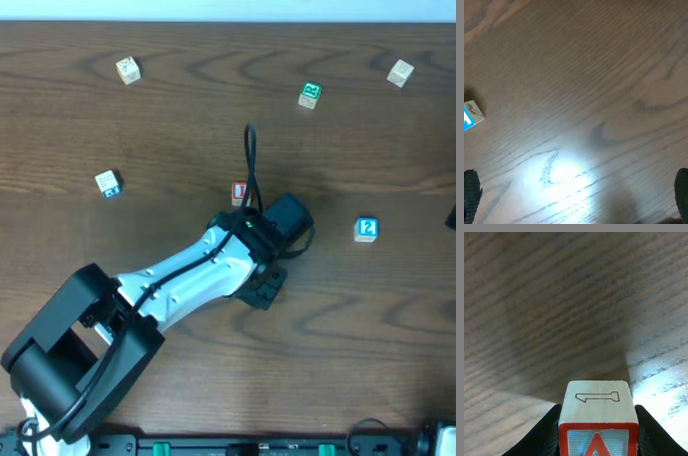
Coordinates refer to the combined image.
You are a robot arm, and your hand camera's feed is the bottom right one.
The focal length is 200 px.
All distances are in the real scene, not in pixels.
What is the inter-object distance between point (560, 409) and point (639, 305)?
0.06 metres

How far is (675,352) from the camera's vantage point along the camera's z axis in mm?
92

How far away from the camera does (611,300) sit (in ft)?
0.28

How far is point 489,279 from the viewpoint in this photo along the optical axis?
8.8 cm

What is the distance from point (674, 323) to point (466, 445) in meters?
0.13

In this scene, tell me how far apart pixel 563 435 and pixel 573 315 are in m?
0.05

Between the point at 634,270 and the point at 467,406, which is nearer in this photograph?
the point at 634,270

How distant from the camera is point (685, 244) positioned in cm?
7.6

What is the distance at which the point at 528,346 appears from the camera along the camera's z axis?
3.80 inches

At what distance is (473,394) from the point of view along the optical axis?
10.8cm

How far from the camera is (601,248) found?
0.08 metres

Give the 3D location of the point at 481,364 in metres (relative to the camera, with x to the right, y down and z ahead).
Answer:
(-0.045, 0.010, 0.102)

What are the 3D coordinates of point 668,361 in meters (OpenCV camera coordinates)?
(0.045, 0.008, 0.093)

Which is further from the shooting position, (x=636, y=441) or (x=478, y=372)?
(x=478, y=372)

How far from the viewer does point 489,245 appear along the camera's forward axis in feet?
0.27

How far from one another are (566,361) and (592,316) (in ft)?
0.08

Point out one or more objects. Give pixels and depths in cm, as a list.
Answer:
- block [598, 403]: 8.3 cm
